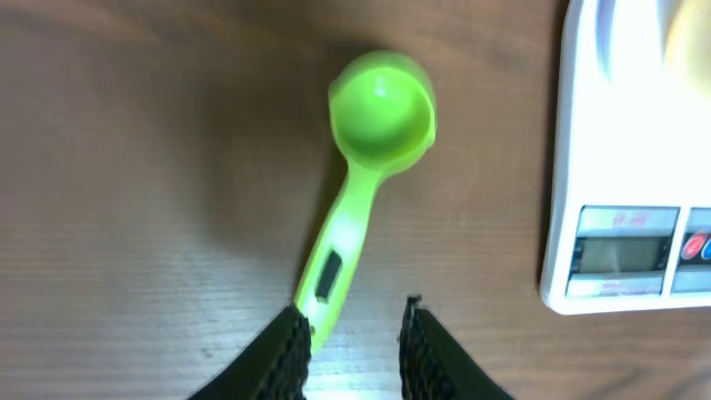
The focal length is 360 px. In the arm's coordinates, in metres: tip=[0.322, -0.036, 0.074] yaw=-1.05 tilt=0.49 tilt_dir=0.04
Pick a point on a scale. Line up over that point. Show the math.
Scale: at (628, 251)
Spot straight below the gripper: (319, 270)
Gap right in the image ≈ 0.168 m
Gap up in the image ≈ 0.004 m
Image right, in the arm's axes = (cos(yaw), sin(yaw)) = (cos(-1.05), sin(-1.05)) = (0.498, -0.867)
Image up, in the arm's axes = (-sin(yaw), cos(yaw)) = (0.867, 0.498)
Move = gap right * image right + gap up * image up = 0.168 * (0.498, -0.867) + 0.004 * (0.867, 0.498) = (0.087, -0.144) m
Goal = tip + move = (0.322, -0.036) + (0.087, -0.144) = (0.409, -0.180) m
Distance to move = sqrt(0.087^2 + (-0.144)^2) = 0.168 m
Lined up before moving (within 0.02 m)? 0.168 >= 0.02, so no
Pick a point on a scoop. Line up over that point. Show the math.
Scoop: at (381, 98)
Spot straight below the gripper: (319, 270)
Gap right in the image ≈ 0.028 m
Gap up in the image ≈ 0.079 m
Image right, in the arm's axes = (cos(yaw), sin(yaw)) = (cos(-1.05), sin(-1.05)) = (0.498, -0.867)
Image up, in the arm's axes = (-sin(yaw), cos(yaw)) = (0.867, 0.498)
Move = gap right * image right + gap up * image up = 0.028 * (0.498, -0.867) + 0.079 * (0.867, 0.498) = (0.082, 0.015) m
Goal = tip + move = (0.322, -0.036) + (0.082, 0.015) = (0.404, -0.021) m
Distance to move = sqrt(0.082^2 + 0.015^2) = 0.083 m
Lined up before moving (within 0.02 m)? 0.083 >= 0.02, so no
